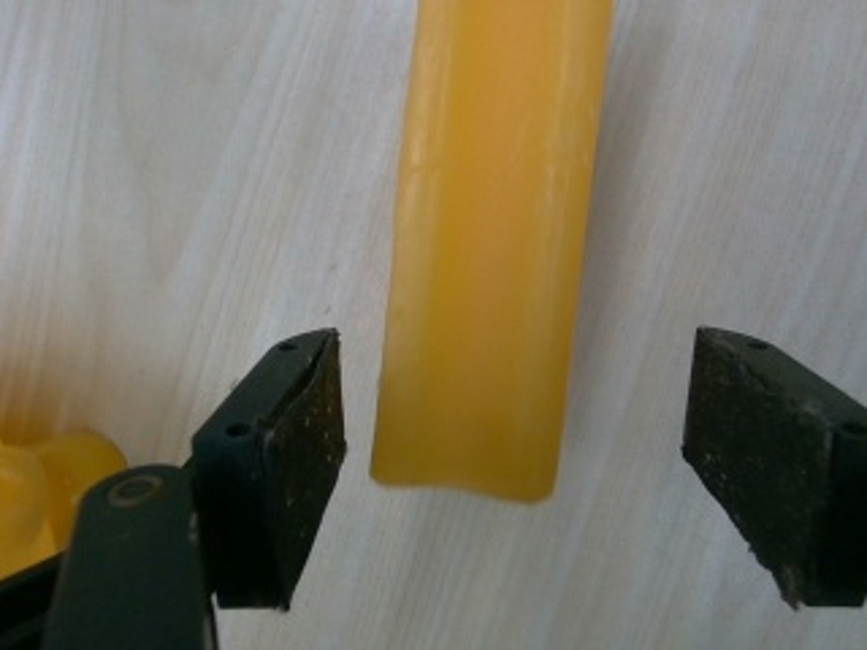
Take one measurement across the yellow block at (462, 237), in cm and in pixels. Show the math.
Physical size ~ 4.0 cm
Edge pixels: (396, 230), (582, 252)
Apparent size = sqrt((582 - 396)**2 + (252 - 230)**2) = 187 px
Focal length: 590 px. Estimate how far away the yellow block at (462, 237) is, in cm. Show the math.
Distance from the camera = focal length * physical size / apparent size = 590 * 4.0 / 187 = 12.6 cm
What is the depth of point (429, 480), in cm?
12.9
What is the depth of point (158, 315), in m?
0.17
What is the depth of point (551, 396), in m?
0.13
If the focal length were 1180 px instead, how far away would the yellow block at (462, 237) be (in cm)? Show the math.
Distance from the camera = focal length * physical size / apparent size = 1180 * 4.0 / 187 = 25.2 cm
